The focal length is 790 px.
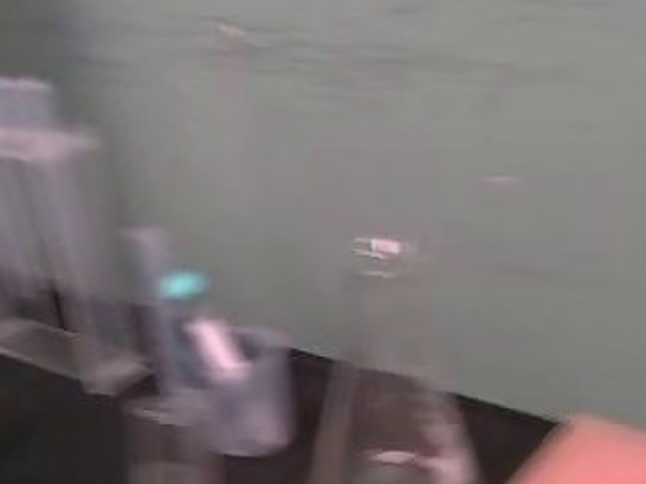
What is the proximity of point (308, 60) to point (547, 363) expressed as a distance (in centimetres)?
34.8

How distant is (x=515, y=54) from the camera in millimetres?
645

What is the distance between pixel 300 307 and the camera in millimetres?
822

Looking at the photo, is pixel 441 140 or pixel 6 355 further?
pixel 441 140

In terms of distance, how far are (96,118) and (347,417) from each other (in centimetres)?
53.8

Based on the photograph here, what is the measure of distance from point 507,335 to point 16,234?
17.22 inches

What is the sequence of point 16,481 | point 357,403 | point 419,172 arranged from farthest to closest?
1. point 419,172
2. point 357,403
3. point 16,481

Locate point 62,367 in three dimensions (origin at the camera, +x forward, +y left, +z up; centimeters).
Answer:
(52.8, 17.9, -8.6)

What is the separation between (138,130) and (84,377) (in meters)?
0.403

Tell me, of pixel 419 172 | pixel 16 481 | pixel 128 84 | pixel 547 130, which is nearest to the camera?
pixel 16 481

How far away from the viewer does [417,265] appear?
2.430 ft

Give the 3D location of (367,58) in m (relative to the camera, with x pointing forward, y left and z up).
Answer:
(0.707, -0.038, 0.157)

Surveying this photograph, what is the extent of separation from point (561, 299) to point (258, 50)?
0.358 m

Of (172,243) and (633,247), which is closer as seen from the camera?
(633,247)

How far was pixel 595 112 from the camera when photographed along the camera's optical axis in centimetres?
62.7

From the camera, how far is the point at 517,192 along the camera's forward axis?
0.674 metres

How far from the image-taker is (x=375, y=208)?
0.745 meters

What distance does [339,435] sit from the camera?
470mm

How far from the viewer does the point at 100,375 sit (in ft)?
1.712

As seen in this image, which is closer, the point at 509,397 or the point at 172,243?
the point at 509,397

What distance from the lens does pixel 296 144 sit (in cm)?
76.8

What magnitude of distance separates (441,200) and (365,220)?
0.261ft

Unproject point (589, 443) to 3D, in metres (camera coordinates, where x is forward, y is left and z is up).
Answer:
(0.380, -0.131, -0.099)
